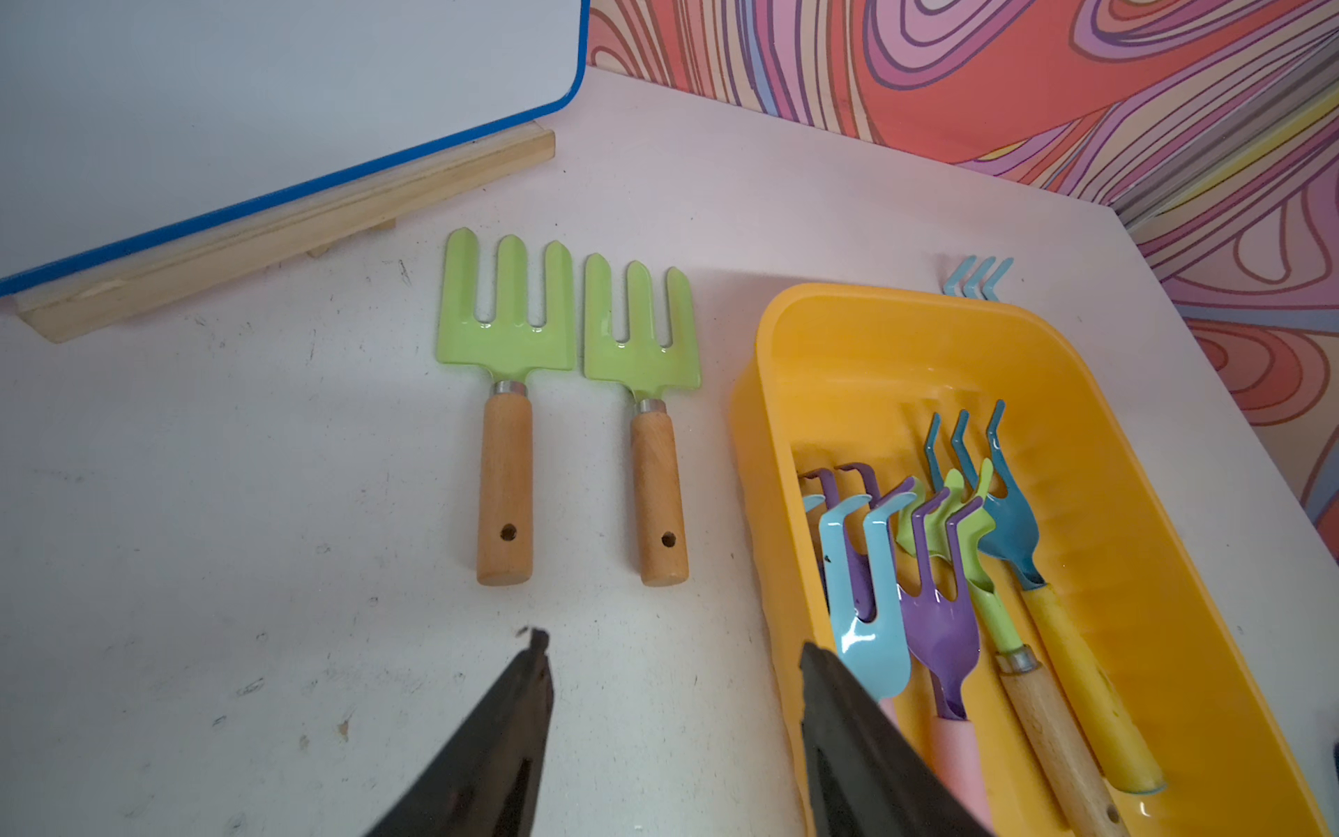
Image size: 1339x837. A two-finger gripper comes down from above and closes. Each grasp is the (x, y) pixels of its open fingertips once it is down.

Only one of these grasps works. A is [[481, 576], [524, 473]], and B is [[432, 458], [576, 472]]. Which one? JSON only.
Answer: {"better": "B", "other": "too_narrow"}

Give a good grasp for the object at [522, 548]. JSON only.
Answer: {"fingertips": [[455, 481], [554, 480]]}

